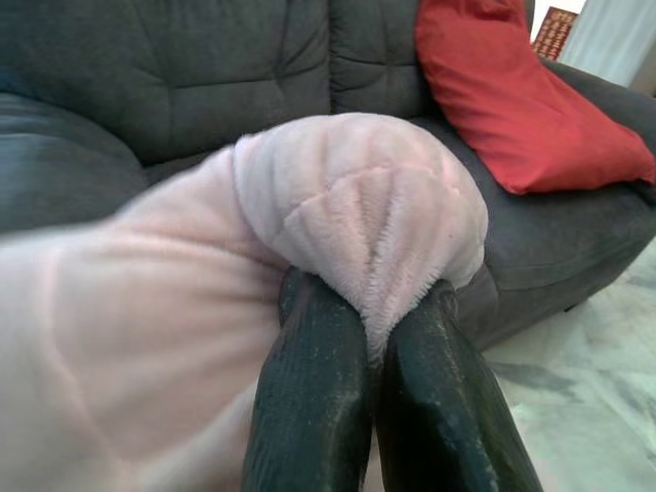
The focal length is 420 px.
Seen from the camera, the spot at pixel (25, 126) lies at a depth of 61.4 cm.
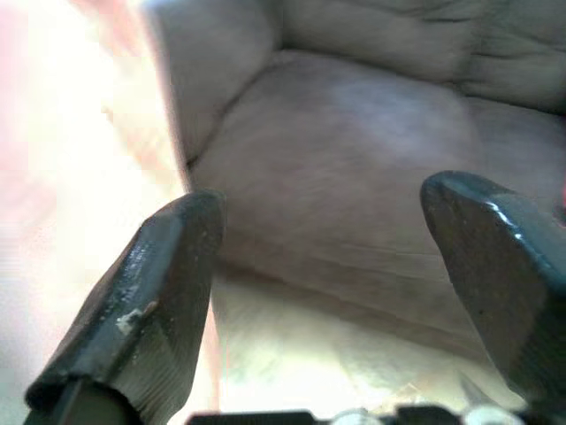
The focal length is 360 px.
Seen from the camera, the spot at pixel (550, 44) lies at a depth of 82.1 cm.
